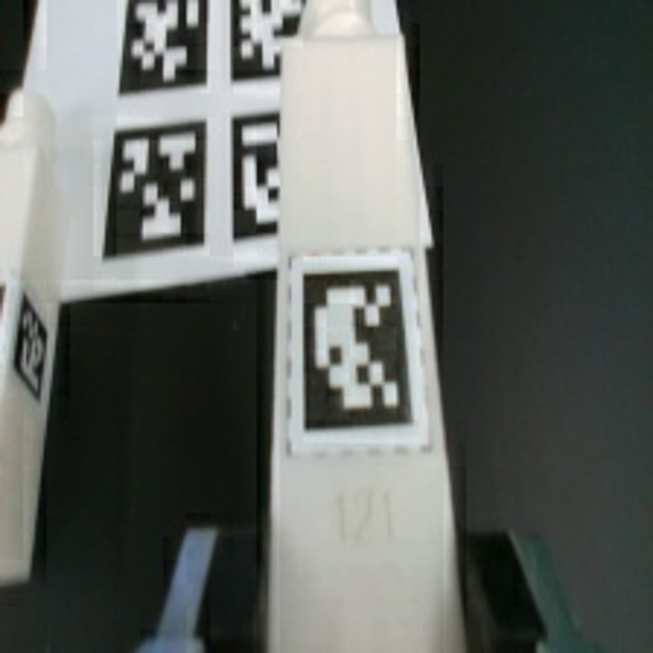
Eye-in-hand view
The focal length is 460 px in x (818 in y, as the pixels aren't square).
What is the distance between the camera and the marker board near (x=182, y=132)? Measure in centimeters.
23.8 centimeters.
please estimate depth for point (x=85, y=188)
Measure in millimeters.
228 millimeters.
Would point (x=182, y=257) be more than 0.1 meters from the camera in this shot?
Yep.
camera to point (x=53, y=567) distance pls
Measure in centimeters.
18.1 centimeters.
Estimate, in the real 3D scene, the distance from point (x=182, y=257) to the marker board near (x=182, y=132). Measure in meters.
0.043 meters.
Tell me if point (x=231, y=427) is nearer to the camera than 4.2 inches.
Nope.
